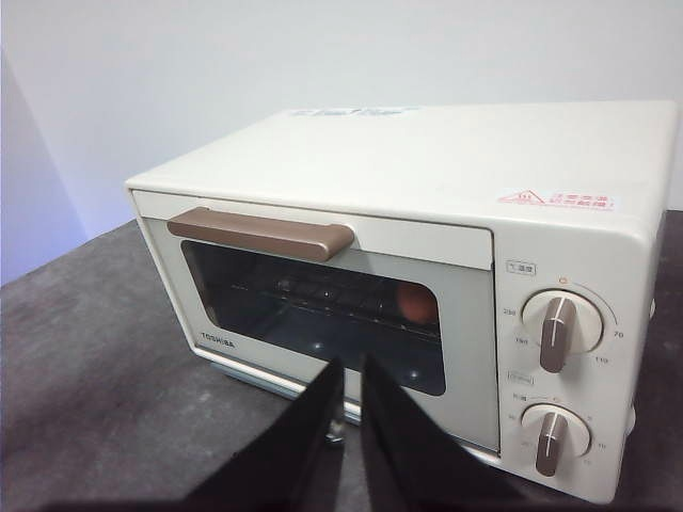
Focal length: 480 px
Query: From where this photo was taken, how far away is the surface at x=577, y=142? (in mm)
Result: approx. 296 millimeters
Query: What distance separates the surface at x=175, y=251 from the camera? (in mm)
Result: approx. 393 millimeters
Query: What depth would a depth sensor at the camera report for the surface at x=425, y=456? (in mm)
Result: approx. 75 millimeters
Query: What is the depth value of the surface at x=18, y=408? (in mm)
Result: approx. 477 millimeters
